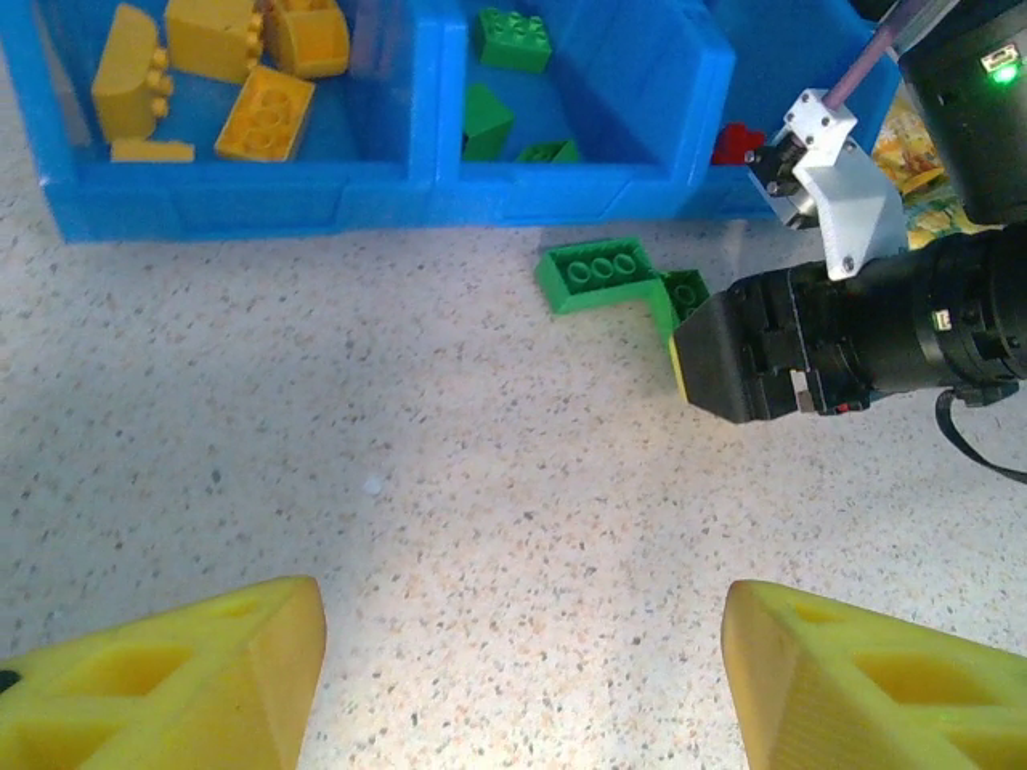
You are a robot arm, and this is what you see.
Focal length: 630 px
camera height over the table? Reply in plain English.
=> The lens's height over the table is 11 in.
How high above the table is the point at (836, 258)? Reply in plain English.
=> Measured up from the table, the point at (836, 258) is at 5 in.
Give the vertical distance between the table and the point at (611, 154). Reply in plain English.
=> The point at (611, 154) is 1 in above the table.
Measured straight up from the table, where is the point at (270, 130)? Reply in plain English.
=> The point at (270, 130) is 1 in above the table.
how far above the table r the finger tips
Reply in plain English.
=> The tool tip's height over the table is 7 in.
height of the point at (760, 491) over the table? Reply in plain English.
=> Measured up from the table, the point at (760, 491) is at 0 in.
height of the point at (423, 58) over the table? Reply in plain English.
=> Relative to the table, the height of the point at (423, 58) is 4 in.
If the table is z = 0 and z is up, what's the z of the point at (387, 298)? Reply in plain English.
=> The point at (387, 298) is 0 in above the table.
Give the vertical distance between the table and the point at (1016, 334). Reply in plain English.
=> Relative to the table, the height of the point at (1016, 334) is 6 in.
